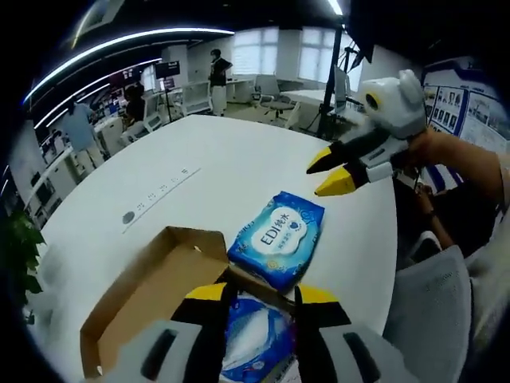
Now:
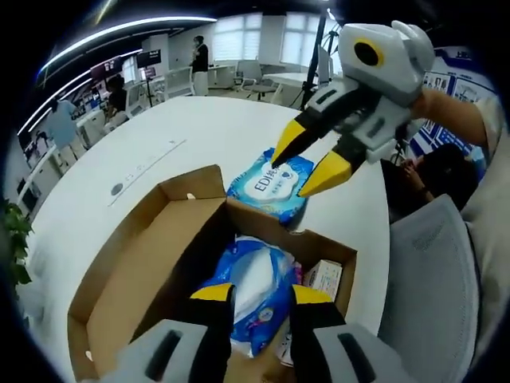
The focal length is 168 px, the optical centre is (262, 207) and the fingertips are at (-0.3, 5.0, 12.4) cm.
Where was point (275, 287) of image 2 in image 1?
[269, 344]
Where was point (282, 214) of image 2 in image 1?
[285, 271]
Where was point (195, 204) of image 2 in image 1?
[201, 258]
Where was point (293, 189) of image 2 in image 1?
[300, 242]
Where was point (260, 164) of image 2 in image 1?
[269, 211]
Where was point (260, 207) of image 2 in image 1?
[264, 263]
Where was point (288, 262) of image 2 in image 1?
[285, 321]
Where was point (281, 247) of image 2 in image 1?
[280, 308]
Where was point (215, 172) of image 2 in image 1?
[219, 239]
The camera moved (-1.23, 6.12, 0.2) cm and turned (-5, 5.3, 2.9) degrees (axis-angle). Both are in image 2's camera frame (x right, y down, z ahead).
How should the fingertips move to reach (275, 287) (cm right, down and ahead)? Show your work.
Match in image 1: (269, 344)
Lens distortion: too large to triangulate
Depth ~ 15.2 cm
Right of the camera ~ 1.3 cm
Down from the camera ~ 7.8 cm
Offset = (right, down, depth) - fingertips = (1.3, 7.8, 15.2) - (-0.3, 5.0, 12.4) = (1.6, 2.8, 2.8) cm
Between the fingers? no
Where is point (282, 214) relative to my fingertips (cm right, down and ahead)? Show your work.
Match in image 1: (285, 271)
Lens distortion: too large to triangulate
Depth ~ 23.6 cm
Right of the camera = (x - centre x) * depth / focal length = (282 - 262) * 23.6 / 168 = 2.8 cm
Down from the camera = (y - centre y) * depth / focal length = (214 - 207) * 23.6 / 168 = 1.0 cm
Offset = (right, down, depth) - fingertips = (2.8, 1.0, 23.6) - (-0.3, 5.0, 12.4) = (3.1, -4.0, 11.2) cm
Between the fingers? no
